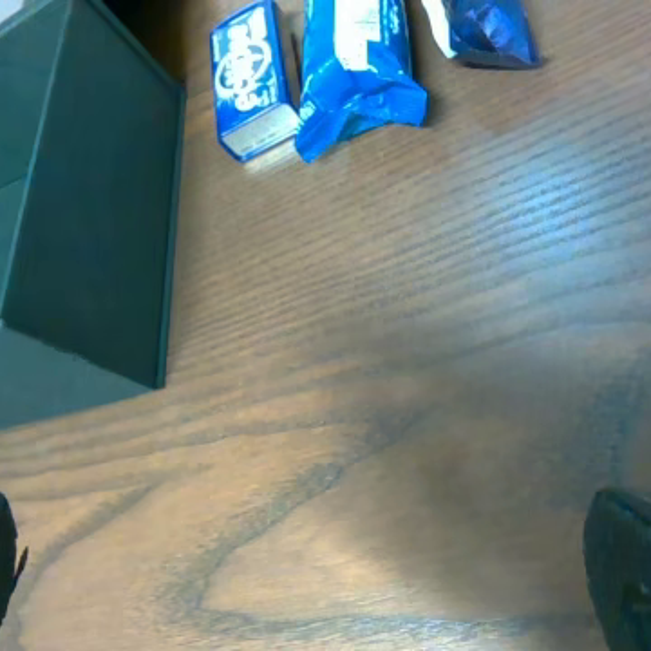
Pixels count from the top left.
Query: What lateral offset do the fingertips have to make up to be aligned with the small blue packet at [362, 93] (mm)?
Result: 26 right
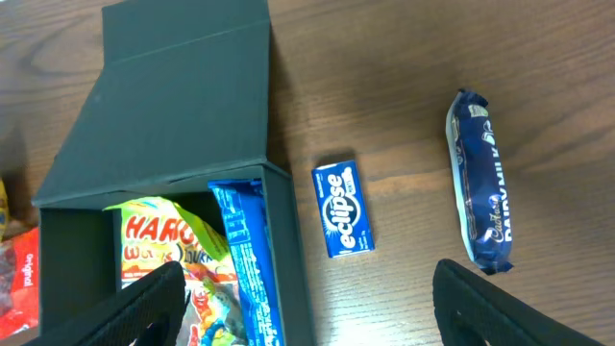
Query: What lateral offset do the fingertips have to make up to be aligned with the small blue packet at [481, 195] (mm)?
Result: 137 right
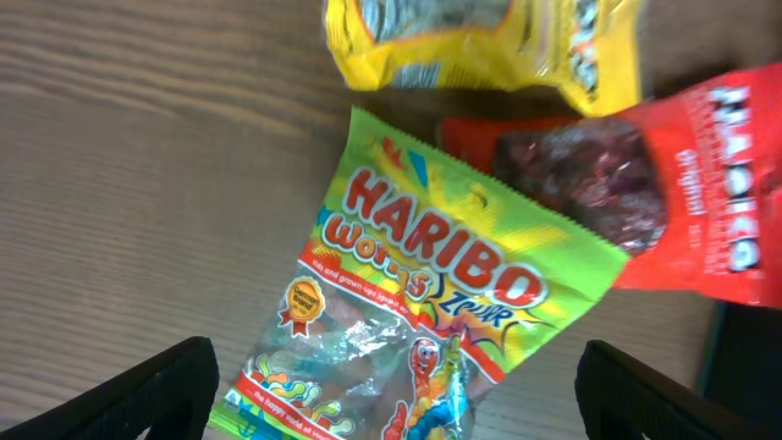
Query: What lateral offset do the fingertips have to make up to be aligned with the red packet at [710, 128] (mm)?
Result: 151 right
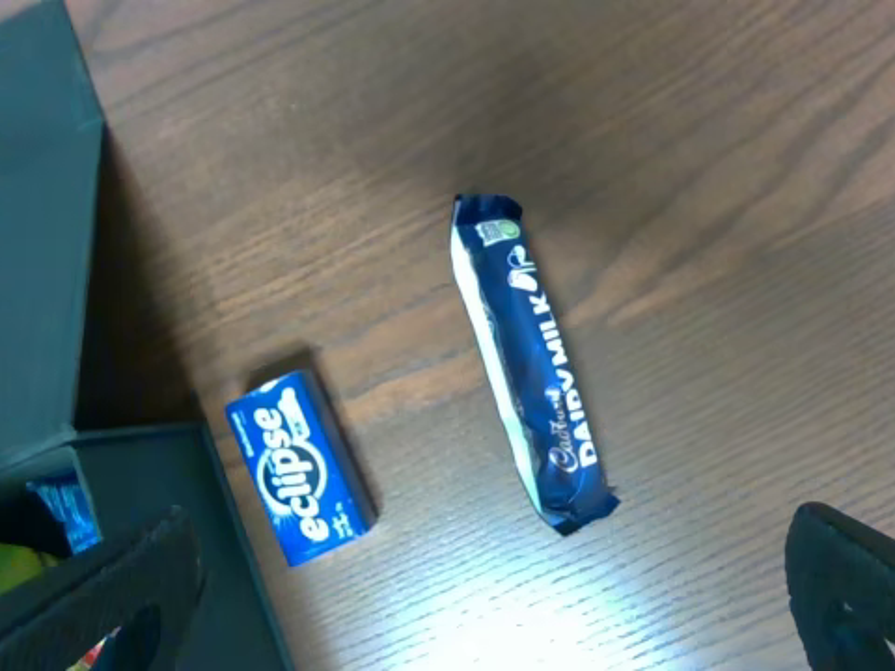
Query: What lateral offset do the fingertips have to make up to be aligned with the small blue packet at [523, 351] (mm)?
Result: 15 right
